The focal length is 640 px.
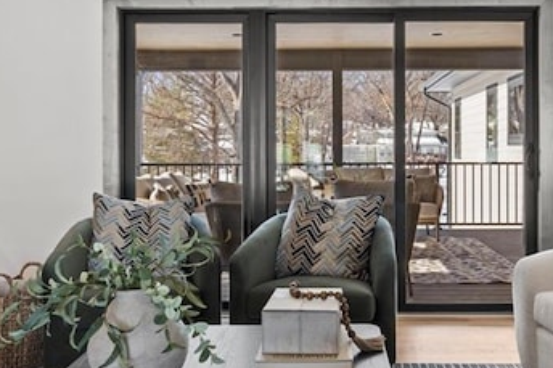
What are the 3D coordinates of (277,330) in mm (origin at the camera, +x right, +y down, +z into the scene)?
(6, 441, 1958)

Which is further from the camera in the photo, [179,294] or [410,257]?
[410,257]

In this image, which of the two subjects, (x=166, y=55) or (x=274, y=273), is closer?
(x=274, y=273)

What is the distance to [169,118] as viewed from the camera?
436 centimetres

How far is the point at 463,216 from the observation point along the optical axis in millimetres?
4292

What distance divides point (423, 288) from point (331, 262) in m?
1.18

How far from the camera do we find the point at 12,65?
167 inches

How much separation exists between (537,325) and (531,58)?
6.55 ft

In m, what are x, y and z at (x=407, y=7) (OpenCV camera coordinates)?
(0.85, -1.14, 4.00)

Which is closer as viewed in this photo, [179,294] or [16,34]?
[179,294]

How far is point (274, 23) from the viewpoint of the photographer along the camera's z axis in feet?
13.8

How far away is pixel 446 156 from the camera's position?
4.21 m

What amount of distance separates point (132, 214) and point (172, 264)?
187 cm

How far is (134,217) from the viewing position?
3534 mm

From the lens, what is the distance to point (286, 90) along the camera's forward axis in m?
4.27

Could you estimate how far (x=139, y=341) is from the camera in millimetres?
1631

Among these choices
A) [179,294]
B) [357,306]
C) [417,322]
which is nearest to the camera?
[179,294]

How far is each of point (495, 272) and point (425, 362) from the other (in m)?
1.28

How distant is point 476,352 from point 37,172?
9.58ft

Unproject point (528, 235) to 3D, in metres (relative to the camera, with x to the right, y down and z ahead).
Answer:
(1.68, 0.34, 4.12)

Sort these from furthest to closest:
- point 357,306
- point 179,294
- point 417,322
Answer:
1. point 417,322
2. point 357,306
3. point 179,294

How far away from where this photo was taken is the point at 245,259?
3.15 metres

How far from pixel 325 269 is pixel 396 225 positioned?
1.06 meters
